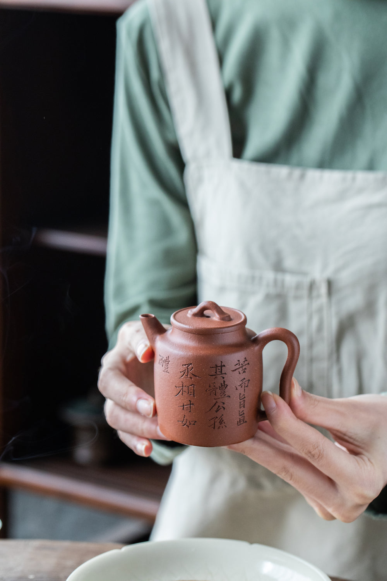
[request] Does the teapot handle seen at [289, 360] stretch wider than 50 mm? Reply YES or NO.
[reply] NO
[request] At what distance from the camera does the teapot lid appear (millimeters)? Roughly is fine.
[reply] About 607 mm from the camera.
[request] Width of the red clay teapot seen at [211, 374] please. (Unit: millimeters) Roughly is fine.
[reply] It's about 98 mm across.
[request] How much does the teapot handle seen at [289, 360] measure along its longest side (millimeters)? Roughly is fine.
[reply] About 64 mm, I think.
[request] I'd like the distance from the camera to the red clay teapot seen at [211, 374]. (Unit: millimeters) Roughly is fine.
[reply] Around 596 mm.
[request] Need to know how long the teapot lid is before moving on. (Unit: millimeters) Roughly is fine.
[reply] I'd guess 52 mm.
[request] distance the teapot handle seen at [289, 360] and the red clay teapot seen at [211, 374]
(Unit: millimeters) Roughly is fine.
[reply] 57 mm
